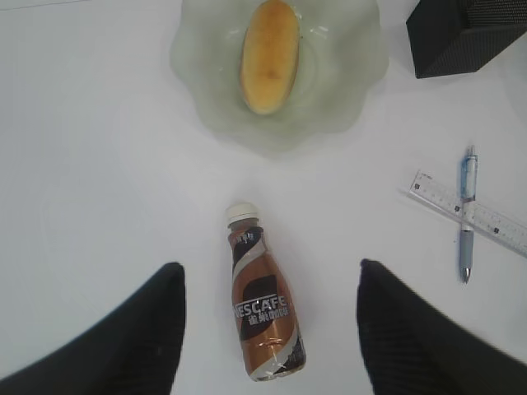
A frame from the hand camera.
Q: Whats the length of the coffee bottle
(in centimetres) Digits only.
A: 16.4
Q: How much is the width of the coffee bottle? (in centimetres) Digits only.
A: 5.5
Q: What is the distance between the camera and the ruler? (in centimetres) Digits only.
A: 43.7
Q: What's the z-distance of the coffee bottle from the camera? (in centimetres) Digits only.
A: 36.9
